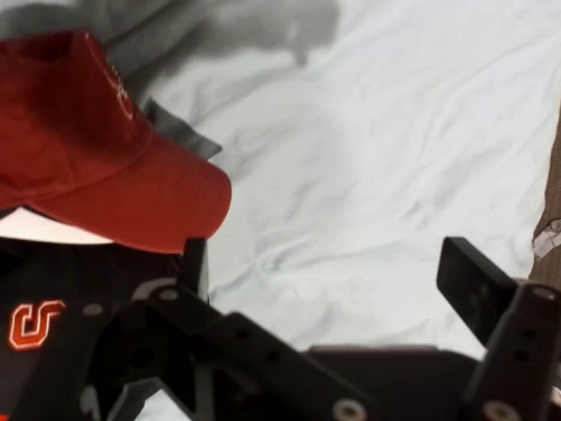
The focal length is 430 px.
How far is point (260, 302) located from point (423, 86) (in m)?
0.263

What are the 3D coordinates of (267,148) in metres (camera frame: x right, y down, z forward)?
(-0.012, -0.054, 0.379)

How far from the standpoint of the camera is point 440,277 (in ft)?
0.547

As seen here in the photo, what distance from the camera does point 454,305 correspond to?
15.7 cm

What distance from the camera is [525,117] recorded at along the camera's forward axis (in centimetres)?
42.2

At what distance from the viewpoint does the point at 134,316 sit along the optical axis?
11.1 centimetres

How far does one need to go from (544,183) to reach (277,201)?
278 millimetres

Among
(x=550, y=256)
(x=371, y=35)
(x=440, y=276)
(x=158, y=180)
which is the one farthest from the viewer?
(x=550, y=256)

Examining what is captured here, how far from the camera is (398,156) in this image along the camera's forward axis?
41.4 centimetres

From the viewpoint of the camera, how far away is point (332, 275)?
460mm

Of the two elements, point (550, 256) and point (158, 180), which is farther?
point (550, 256)

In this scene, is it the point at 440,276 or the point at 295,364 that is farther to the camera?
the point at 440,276

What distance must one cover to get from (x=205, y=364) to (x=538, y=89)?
0.434 m

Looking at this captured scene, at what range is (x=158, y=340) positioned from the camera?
0.110m

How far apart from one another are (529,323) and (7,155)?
0.827 feet

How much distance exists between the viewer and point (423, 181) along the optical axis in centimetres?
43.1

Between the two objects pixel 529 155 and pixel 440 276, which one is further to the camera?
pixel 529 155

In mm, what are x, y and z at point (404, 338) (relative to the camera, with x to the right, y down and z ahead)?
(145, 152, 522)

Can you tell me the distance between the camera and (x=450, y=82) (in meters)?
0.395

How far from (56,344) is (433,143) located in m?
0.388

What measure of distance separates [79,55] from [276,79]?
0.524ft

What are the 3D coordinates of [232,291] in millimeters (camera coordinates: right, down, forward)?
(-50, 84, 442)

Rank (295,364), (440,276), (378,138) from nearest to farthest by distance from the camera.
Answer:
(295,364), (440,276), (378,138)
